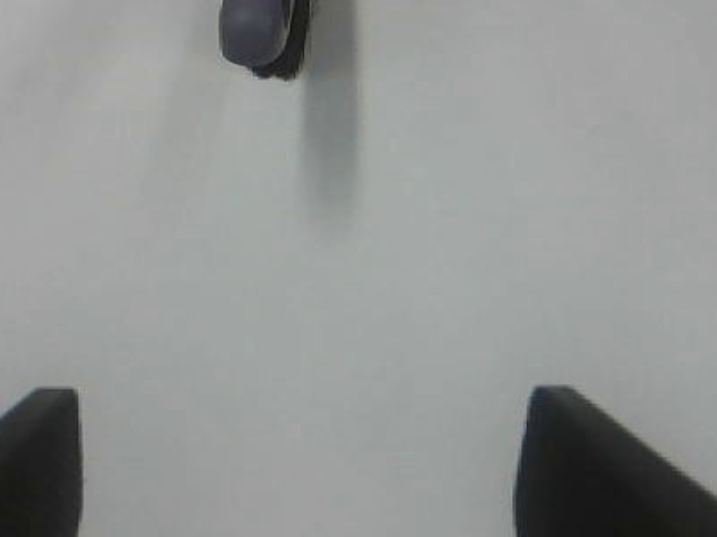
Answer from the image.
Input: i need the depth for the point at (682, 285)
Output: 448 mm.
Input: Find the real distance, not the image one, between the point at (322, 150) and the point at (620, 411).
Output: 201 mm.
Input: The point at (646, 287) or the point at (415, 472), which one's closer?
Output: The point at (415, 472).
